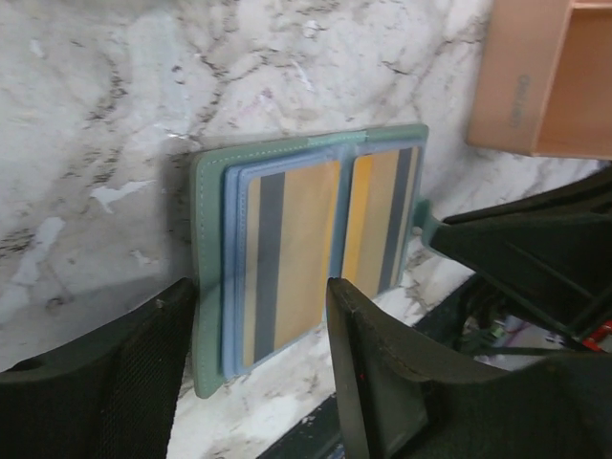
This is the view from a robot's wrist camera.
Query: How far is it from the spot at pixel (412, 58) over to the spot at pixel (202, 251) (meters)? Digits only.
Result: 0.150
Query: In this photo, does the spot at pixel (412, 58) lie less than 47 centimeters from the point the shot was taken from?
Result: yes
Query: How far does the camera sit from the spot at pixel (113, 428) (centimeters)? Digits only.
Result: 7.4
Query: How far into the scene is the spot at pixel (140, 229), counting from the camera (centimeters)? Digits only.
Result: 13.9
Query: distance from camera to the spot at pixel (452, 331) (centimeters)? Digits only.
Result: 39.1
